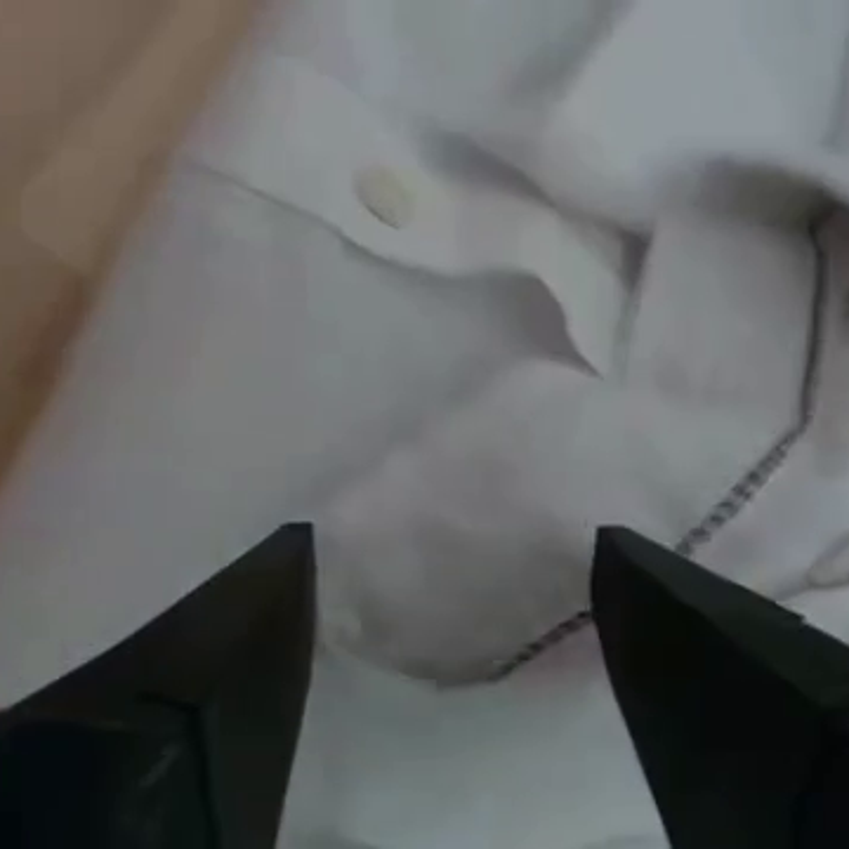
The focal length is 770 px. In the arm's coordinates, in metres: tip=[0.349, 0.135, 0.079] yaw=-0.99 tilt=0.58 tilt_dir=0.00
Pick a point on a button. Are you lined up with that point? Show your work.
Button: at (387, 194)
Where the gripper would land: (338, 551)
Offset right in the picture ≈ 0.001 m
Offset up in the picture ≈ 0.077 m
Picture right, in the arm's axes = (cos(yaw), sin(yaw)) = (cos(-0.99), sin(-0.99)) = (0.549, -0.836)
Picture up, in the arm's axes = (-sin(yaw), cos(yaw)) = (0.836, 0.549)
Move = offset right × picture right + offset up × picture up = 0.001 × (0.549, -0.836) + 0.077 × (0.836, 0.549) = (0.065, 0.041) m
Goal = tip + move = (0.349, 0.135) + (0.065, 0.041) = (0.414, 0.176) m
Length of the move = √(0.065² + 0.041²) = 0.077 m
Lined up (within 0.02 m)? 0.077 ≥ 0.02, so no
